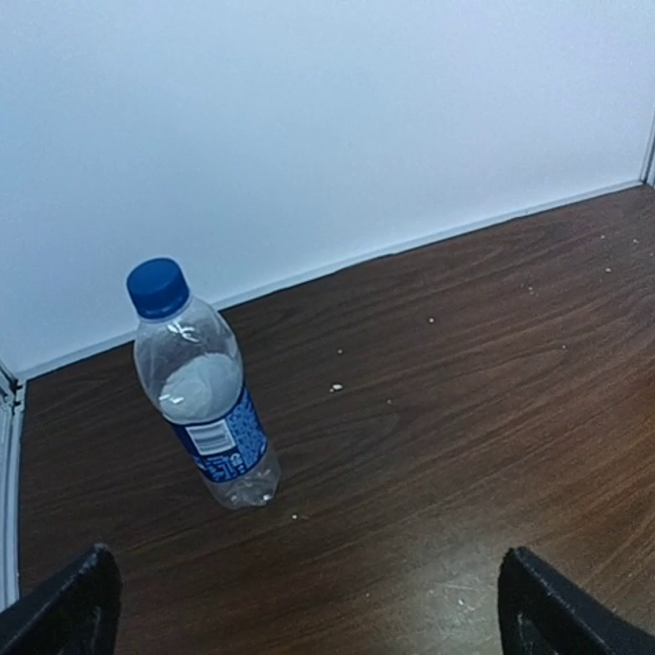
Input: Estimate how much forward motion is left before the fingertips draw even with the blue-capped bottle at pixel (187, 355). I need it in millimetres. Digits only.
Output: 156
Input: is the blue-capped bottle at pixel (187, 355) on the gripper's right side
Output: No
